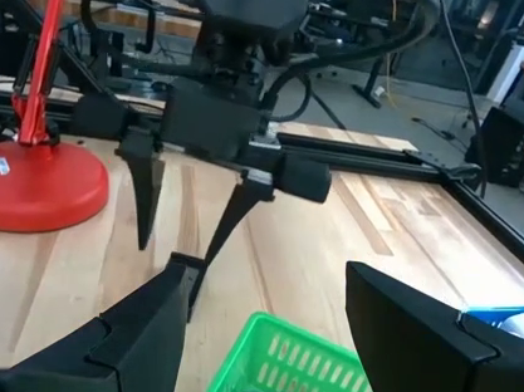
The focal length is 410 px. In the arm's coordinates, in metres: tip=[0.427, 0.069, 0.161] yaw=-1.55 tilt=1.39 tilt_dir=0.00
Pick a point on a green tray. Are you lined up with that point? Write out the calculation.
Green tray: pixel (282, 361)
Where the gripper would land if it went straight down: below the image
Error right in the image ~ 0.040 m
Error up in the image ~ 0.095 m
Image right, in the arm's axes = (cos(yaw), sin(yaw)) = (cos(-1.55), sin(-1.55)) = (0.021, -1.000)
Image up, in the arm's axes = (-sin(yaw), cos(yaw)) = (1.000, 0.021)
Move = error right * image right + error up * image up = 0.040 * (0.021, -1.000) + 0.095 * (1.000, 0.021) = (0.096, -0.038) m
Goal = tip + move = (0.427, 0.069) + (0.096, -0.038) = (0.523, 0.031) m
Distance to move = sqrt(0.096**2 + (-0.038)**2) = 0.103 m
Lined up (within 0.02 m)? 0.103 >= 0.02, so no
